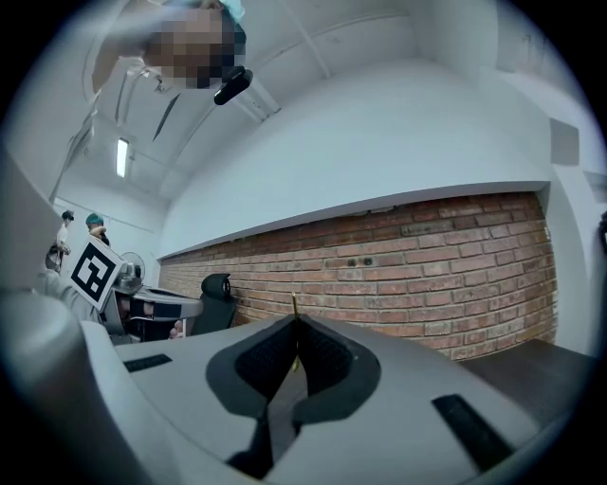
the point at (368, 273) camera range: 57.0 centimeters
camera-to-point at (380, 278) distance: 53.9 centimeters
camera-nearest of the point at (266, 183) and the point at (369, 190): the point at (369, 190)
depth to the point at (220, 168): 143.4 centimeters
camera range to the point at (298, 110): 97.8 centimeters
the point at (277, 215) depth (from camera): 74.1 centimeters
